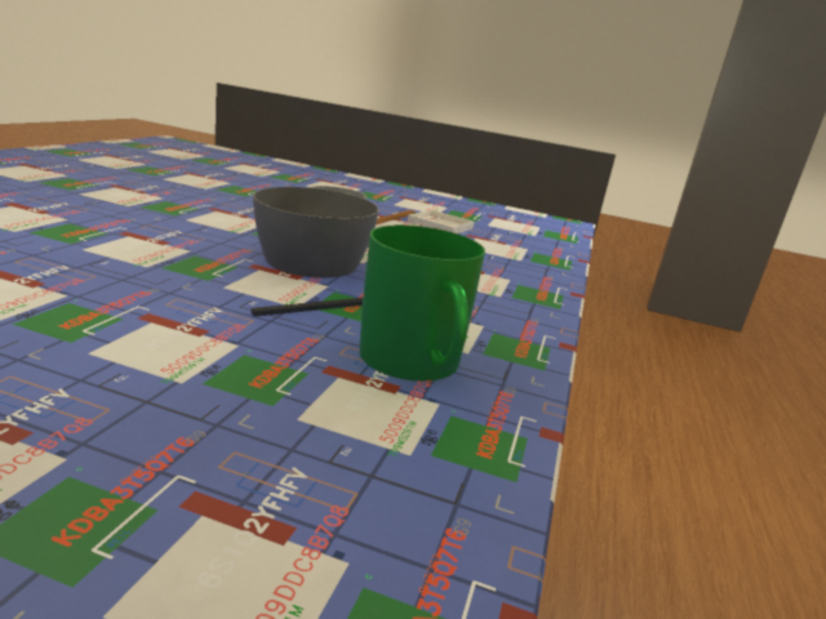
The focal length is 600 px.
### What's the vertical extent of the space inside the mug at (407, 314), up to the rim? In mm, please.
108 millimetres

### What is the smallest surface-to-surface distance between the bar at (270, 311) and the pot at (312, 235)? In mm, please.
70 millimetres

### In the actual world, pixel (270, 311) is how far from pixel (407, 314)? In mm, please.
171 millimetres

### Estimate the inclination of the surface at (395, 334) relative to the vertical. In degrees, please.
2°

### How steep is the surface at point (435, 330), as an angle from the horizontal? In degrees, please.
88°

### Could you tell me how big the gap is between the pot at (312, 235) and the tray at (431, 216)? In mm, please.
236 millimetres

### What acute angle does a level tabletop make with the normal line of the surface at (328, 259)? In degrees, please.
17°

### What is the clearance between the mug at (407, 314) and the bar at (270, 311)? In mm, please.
71 millimetres

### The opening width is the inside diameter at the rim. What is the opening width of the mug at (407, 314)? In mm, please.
96 millimetres

